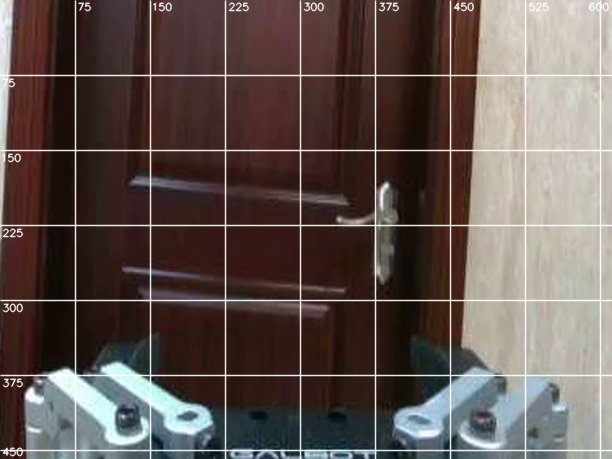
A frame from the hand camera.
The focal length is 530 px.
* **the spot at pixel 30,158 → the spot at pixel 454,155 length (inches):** 29.3
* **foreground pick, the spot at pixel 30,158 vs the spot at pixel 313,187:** spot at pixel 30,158
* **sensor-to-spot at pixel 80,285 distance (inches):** 39.2
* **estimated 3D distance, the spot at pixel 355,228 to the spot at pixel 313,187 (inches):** 4.1
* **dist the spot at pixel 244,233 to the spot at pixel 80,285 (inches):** 13.0
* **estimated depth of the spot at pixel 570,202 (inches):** 38.9
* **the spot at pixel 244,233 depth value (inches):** 40.5
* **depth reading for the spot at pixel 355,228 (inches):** 41.4
